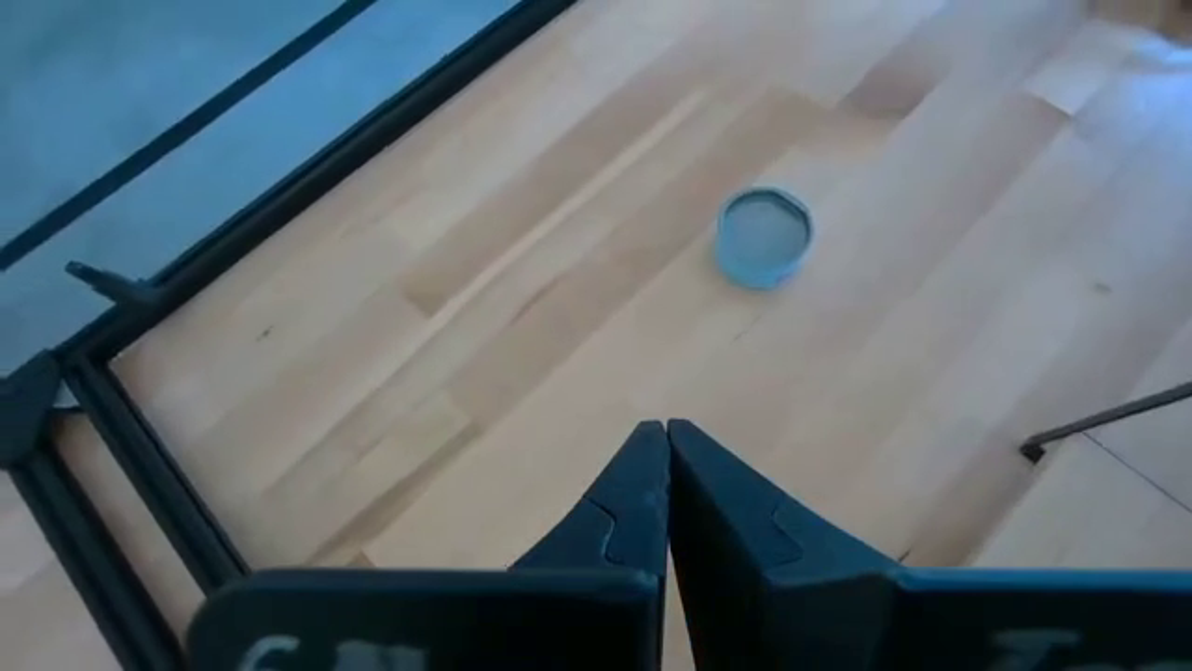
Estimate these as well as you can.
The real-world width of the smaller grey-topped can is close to 64 mm.
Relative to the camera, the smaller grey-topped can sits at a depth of 421 mm.
